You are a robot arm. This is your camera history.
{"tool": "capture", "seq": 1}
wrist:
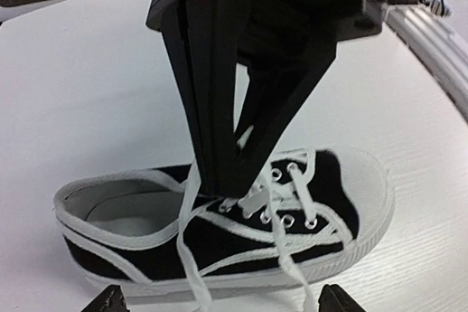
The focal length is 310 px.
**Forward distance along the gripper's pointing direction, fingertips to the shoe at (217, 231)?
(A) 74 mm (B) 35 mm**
(A)

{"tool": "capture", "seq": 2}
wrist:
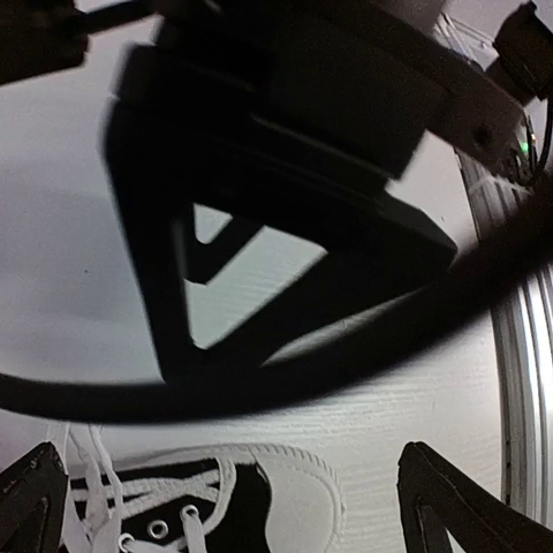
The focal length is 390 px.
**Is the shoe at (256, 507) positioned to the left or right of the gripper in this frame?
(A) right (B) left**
(A)

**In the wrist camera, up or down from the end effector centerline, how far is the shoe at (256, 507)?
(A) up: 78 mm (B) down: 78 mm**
(B)

